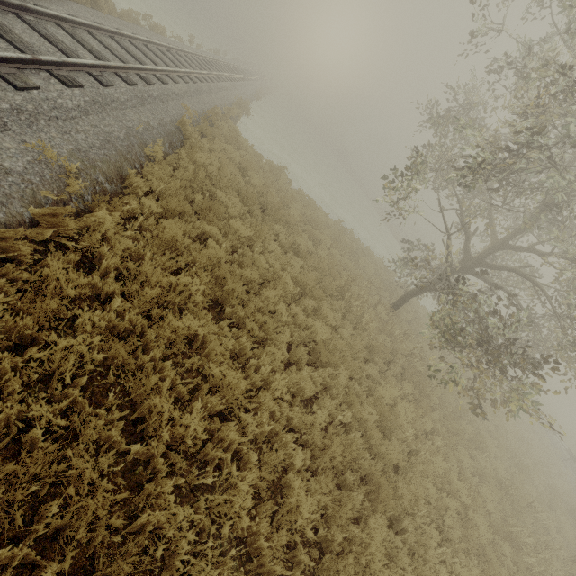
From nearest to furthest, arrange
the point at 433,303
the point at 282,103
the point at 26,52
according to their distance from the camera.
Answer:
the point at 26,52, the point at 433,303, the point at 282,103

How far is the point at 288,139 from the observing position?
34938 millimetres

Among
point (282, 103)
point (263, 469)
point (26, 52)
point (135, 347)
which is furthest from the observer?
point (282, 103)

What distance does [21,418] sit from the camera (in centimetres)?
286

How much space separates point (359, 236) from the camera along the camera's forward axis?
23672mm

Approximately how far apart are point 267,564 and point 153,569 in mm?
1271

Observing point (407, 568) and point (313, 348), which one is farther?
point (313, 348)

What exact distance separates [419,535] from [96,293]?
7.19 m

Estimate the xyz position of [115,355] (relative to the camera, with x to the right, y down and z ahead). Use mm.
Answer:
(-2188, 863, 3656)

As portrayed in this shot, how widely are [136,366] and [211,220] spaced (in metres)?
4.36

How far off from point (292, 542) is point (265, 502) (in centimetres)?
73

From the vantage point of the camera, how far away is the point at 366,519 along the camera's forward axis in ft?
16.0

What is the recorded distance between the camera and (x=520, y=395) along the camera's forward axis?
7.92 metres

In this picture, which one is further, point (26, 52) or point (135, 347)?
point (26, 52)

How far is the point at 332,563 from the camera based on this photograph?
3.76 metres

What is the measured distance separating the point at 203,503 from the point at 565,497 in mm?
19079

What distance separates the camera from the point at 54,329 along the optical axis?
361 cm

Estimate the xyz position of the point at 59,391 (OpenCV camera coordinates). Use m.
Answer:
(-2.57, 1.17, 3.25)

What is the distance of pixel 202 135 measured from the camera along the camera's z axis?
1145cm

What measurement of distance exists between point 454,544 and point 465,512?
1308 mm

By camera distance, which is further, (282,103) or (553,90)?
(282,103)

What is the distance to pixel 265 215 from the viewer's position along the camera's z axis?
1085cm
